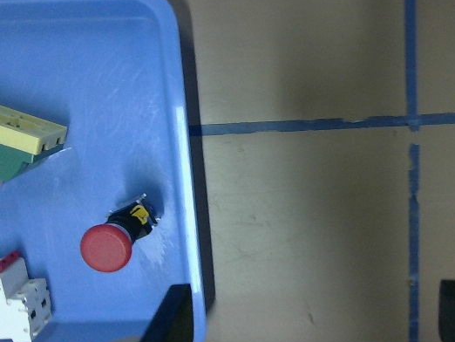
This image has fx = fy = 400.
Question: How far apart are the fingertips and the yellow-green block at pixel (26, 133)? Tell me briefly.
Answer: Approximately 0.273 m.

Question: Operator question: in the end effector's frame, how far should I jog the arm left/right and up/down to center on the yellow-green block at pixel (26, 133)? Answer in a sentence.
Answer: Move the gripper 0.213 m left and 0.050 m up.

